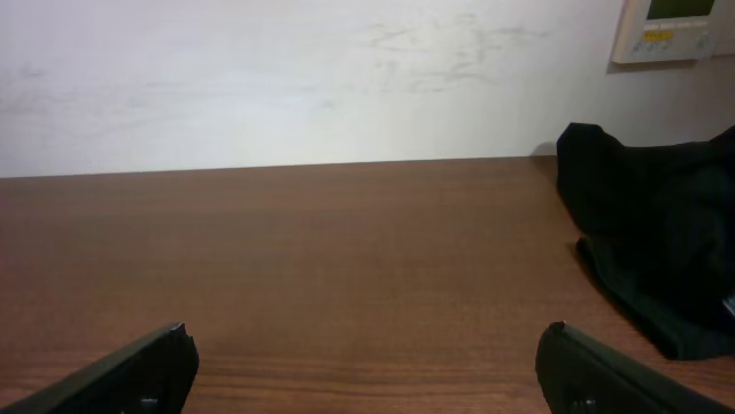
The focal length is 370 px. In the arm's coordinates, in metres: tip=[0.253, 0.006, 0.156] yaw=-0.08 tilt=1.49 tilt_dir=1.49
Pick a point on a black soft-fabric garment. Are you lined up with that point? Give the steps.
Black soft-fabric garment: pixel (649, 196)
Going straight down, the gripper lands: below the image
Gap right in the image: about 0.275 m
Gap up in the image: about 0.258 m
Image right, in the arm's axes = (cos(yaw), sin(yaw)) = (cos(-0.08), sin(-0.08)) = (0.997, -0.080)
Image up, in the arm's axes = (-sin(yaw), cos(yaw)) = (0.080, 0.997)
Move = gap right * image right + gap up * image up = 0.275 * (0.997, -0.080) + 0.258 * (0.080, 0.997) = (0.295, 0.235) m
New position = tip + move = (0.253, 0.006) + (0.295, 0.235) = (0.548, 0.241) m
Distance to move = sqrt(0.295^2 + 0.235^2) = 0.377 m
Lined up (within 0.02 m)? 0.377 >= 0.02, so no
